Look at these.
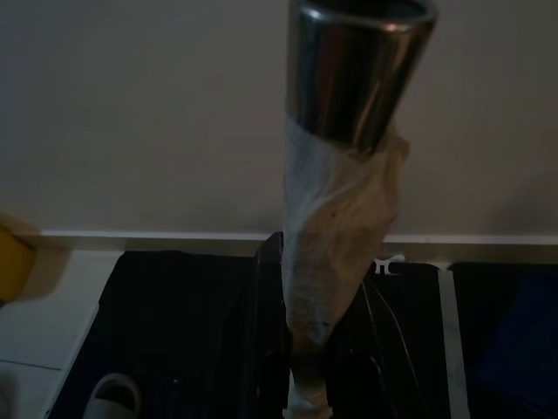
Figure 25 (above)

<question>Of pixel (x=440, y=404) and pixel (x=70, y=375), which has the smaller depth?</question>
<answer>pixel (x=440, y=404)</answer>
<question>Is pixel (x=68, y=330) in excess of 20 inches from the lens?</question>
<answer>Yes.</answer>
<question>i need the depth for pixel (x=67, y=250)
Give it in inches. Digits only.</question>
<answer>40.5</answer>
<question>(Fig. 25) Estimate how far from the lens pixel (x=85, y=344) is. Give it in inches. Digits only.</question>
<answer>33.3</answer>
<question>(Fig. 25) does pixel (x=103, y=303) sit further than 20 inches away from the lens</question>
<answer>Yes.</answer>
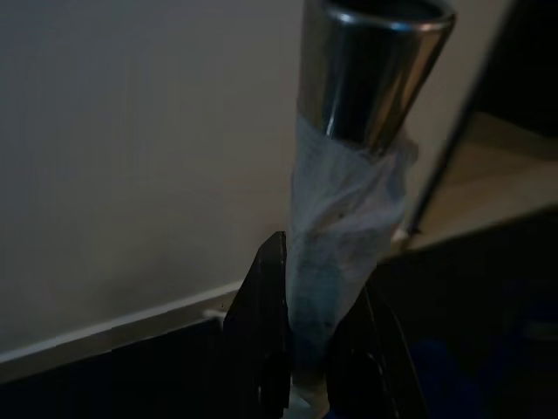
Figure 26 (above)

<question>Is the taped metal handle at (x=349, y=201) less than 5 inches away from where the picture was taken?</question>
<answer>Yes.</answer>
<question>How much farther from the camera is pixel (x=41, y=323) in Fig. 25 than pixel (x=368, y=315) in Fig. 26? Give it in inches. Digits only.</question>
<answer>32.9</answer>
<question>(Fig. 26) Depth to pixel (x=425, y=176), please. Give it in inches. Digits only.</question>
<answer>29.6</answer>
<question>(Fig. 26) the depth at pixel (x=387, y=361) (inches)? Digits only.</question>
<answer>2.4</answer>
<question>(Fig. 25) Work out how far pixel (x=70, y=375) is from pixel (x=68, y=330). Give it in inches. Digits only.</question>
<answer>4.5</answer>
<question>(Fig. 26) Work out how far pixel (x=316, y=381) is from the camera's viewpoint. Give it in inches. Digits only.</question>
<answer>3.0</answer>
